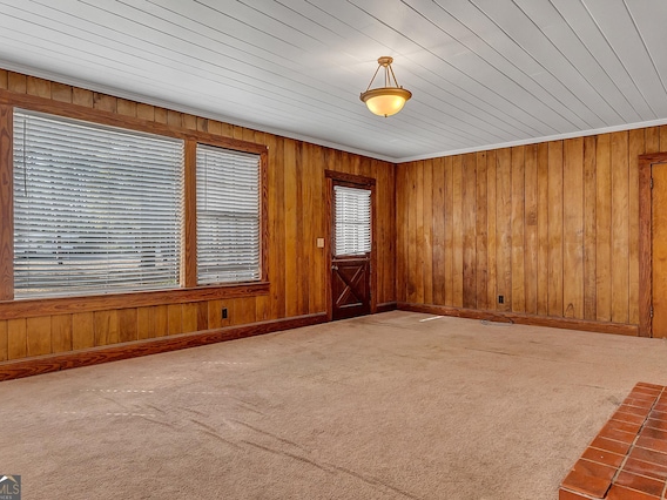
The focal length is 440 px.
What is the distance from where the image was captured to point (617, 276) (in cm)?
561

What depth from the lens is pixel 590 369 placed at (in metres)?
3.94

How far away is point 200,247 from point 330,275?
2145 mm

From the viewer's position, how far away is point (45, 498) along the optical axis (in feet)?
6.08

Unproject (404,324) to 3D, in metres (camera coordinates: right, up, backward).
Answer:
(1.00, -1.05, -6.26)

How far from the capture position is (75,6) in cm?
272

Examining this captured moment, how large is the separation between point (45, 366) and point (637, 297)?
21.1 ft

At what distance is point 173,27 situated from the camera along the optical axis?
298cm

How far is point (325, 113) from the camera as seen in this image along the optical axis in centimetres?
499

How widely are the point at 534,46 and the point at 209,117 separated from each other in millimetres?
3377

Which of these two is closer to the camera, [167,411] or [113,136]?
[167,411]

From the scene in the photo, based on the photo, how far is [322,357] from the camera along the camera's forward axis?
4.35 m

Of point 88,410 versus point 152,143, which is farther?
point 152,143

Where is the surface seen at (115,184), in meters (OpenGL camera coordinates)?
(-2.12, 0.63, -4.24)

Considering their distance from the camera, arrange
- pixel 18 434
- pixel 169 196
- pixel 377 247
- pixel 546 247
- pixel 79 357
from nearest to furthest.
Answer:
1. pixel 18 434
2. pixel 79 357
3. pixel 169 196
4. pixel 546 247
5. pixel 377 247

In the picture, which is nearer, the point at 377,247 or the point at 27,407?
the point at 27,407

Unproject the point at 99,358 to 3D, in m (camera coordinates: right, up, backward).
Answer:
(-2.19, -1.01, -4.06)

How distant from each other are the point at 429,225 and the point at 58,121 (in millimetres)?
5317

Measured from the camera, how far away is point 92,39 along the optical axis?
315 cm

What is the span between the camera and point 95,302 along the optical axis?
407 centimetres

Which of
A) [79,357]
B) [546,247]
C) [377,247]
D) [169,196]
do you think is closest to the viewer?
[79,357]

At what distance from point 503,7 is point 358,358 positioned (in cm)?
309

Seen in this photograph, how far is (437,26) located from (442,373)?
268 cm
